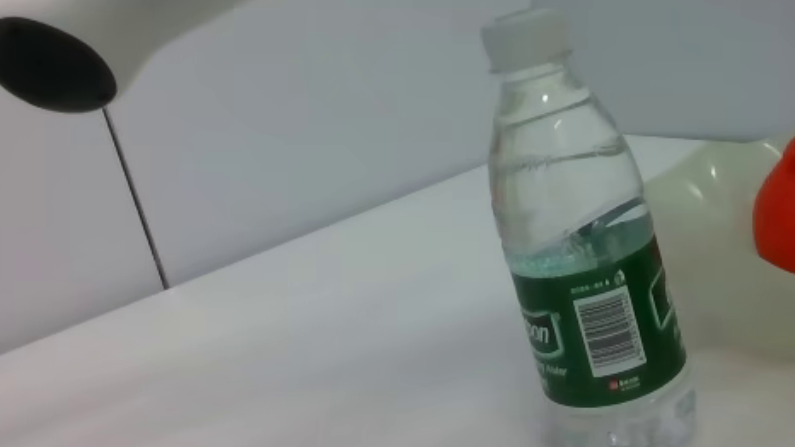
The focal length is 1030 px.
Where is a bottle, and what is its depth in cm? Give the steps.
Position in the image: (572, 217)
Edges: (506, 255), (650, 220)
Size in the image = √((650 - 506)² + (255 - 220)²) = 148 px
Actual size ≈ 5.7 cm
Distance = focal length × actual size / size in the image = 1030 × 5.7 / 148 = 39.7 cm
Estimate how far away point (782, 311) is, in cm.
48.1
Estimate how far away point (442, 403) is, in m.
0.49
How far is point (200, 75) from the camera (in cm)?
86.6
